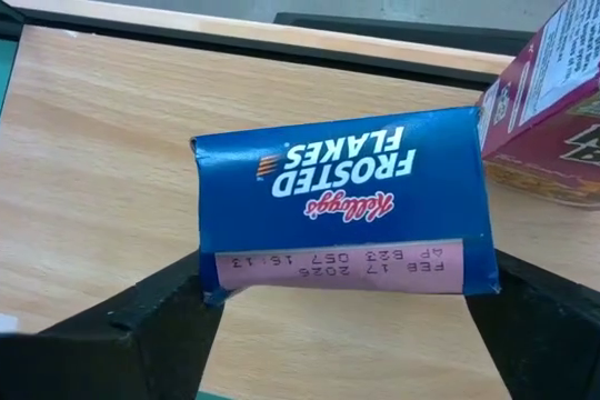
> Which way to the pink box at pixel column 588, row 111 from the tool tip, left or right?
right
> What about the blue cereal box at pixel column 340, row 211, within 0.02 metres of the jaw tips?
no
